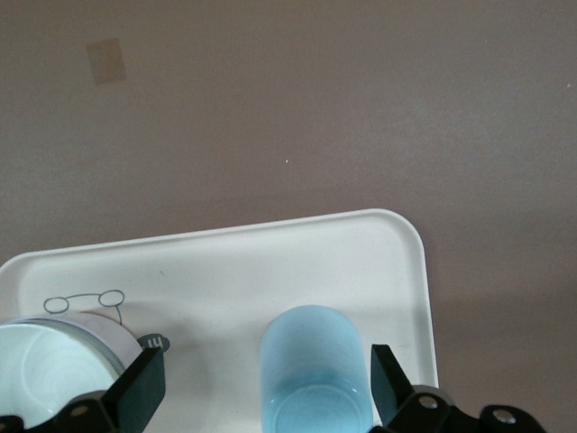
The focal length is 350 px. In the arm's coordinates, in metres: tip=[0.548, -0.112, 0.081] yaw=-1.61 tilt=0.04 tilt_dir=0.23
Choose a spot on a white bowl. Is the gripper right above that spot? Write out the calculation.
White bowl: pixel (54, 365)
Where the gripper would land: (278, 300)
Offset right in the picture ~ -0.153 m
Offset up in the picture ~ -0.038 m
Picture right, in the arm's axes = (cos(yaw), sin(yaw)) = (cos(-1.61), sin(-1.61)) = (-0.039, -0.999)
Picture up, in the arm's axes = (-sin(yaw), cos(yaw)) = (0.999, -0.039)
Move = offset right * picture right + offset up * picture up = -0.153 * (-0.039, -0.999) + (-0.038) * (0.999, -0.039) = (-0.032, 0.154) m
Goal = tip + move = (0.548, -0.112) + (-0.032, 0.154) = (0.516, 0.042) m
Distance to move = sqrt((-0.032)**2 + 0.154**2) = 0.157 m
Lined up (within 0.02 m)? 0.157 >= 0.02, so no
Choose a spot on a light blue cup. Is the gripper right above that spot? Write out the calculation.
Light blue cup: pixel (315, 365)
Where the gripper would land: (278, 300)
Offset right in the picture ~ 0.021 m
Offset up in the picture ~ -0.010 m
Picture right, in the arm's axes = (cos(yaw), sin(yaw)) = (cos(-1.61), sin(-1.61)) = (-0.039, -0.999)
Picture up, in the arm's axes = (-sin(yaw), cos(yaw)) = (0.999, -0.039)
Move = offset right * picture right + offset up * picture up = 0.021 * (-0.039, -0.999) + (-0.010) * (0.999, -0.039) = (-0.011, -0.021) m
Goal = tip + move = (0.548, -0.112) + (-0.011, -0.021) = (0.537, -0.133) m
Distance to move = sqrt((-0.011)**2 + (-0.021)**2) = 0.024 m
Lined up (within 0.02 m)? 0.024 >= 0.02, so no
